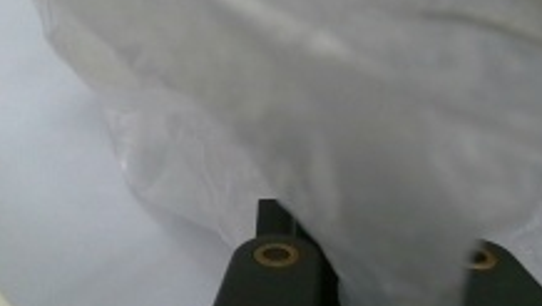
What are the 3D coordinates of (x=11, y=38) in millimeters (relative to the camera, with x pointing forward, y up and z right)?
(283, 59, -135)

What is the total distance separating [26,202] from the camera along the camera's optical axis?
20.8 centimetres

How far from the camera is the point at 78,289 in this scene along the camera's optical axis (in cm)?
18.4

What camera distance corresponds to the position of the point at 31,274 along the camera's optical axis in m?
0.186

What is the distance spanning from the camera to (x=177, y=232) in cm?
20.5

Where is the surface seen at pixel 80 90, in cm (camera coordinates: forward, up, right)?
(26.0, 3.0, -9.1)

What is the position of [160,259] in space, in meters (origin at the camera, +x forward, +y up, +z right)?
(0.195, -0.039, -0.040)

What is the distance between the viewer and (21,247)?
193 millimetres

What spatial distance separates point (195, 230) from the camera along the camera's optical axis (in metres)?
0.207

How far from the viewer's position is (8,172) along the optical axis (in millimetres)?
217

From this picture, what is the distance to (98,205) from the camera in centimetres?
21.1

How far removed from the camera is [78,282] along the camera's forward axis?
7.32 inches
